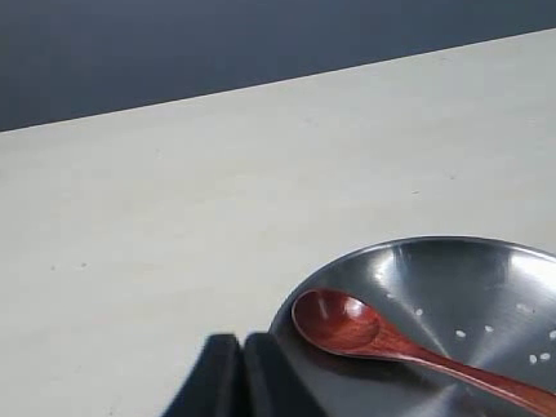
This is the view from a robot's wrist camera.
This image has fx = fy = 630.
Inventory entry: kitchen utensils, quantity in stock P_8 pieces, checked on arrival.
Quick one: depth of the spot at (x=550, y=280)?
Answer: 375 millimetres.
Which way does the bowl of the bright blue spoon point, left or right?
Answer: Left, but the spoon is reddish-brown
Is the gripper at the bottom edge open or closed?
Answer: Closed, or nearly so
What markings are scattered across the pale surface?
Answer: Small dark specks
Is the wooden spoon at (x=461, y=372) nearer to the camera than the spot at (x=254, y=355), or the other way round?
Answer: The spot at (x=254, y=355).
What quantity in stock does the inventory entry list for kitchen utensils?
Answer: The entry lists P_8 pieces in stock.
